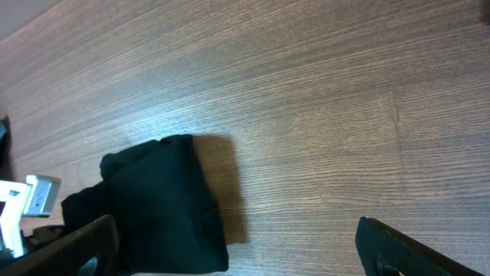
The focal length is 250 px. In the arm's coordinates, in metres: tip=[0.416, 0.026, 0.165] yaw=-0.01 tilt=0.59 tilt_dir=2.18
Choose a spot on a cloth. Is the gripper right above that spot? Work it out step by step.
Cloth: pixel (151, 191)
Spot straight below the gripper: (304, 177)
Offset right in the image ≈ -0.160 m
Offset up in the image ≈ -0.019 m
Image right, in the arm's axes = (cos(yaw), sin(yaw)) = (cos(-0.01), sin(-0.01)) = (1.000, -0.010)
Image up, in the arm's axes = (-sin(yaw), cos(yaw)) = (0.010, 1.000)
Move = offset right × image right + offset up × image up = -0.160 × (1.000, -0.010) + (-0.019) × (0.010, 1.000) = (-0.160, -0.017) m
Target = tip + move = (0.416, 0.026) + (-0.160, -0.017) = (0.256, 0.009) m
Length of the move = √((-0.160)² + (-0.017)²) = 0.161 m
Lined up (within 0.02 m)? 0.161 ≥ 0.02, so no
